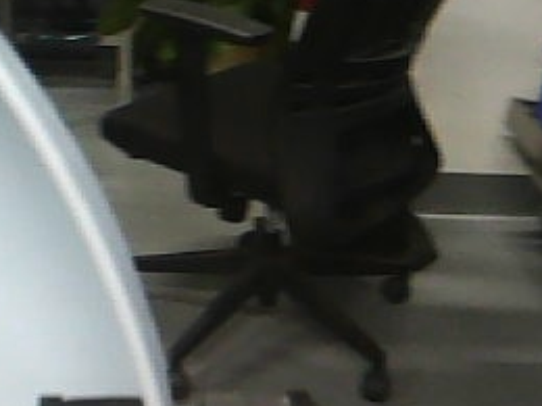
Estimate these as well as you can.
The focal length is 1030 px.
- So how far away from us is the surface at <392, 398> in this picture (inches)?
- 78.1 inches
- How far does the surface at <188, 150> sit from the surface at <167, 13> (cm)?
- 27.1 centimeters
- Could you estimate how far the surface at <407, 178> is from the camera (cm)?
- 201.5 centimeters
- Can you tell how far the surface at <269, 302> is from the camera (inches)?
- 87.5 inches
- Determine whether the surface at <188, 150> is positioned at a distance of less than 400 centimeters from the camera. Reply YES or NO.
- YES
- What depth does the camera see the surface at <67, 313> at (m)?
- 0.130 meters
